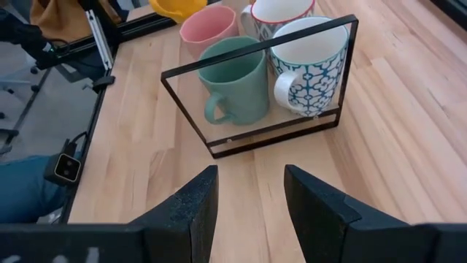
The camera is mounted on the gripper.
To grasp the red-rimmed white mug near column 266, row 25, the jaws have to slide right.
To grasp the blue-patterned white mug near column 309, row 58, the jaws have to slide right.
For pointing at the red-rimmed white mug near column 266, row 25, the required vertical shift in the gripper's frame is up.
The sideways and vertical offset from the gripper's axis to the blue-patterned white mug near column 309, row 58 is 7 cm to the right and 4 cm up.
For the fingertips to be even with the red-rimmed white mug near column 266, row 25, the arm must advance 24 cm.
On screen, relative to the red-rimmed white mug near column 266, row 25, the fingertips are lower.
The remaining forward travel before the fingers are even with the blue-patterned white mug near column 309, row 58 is 17 cm.
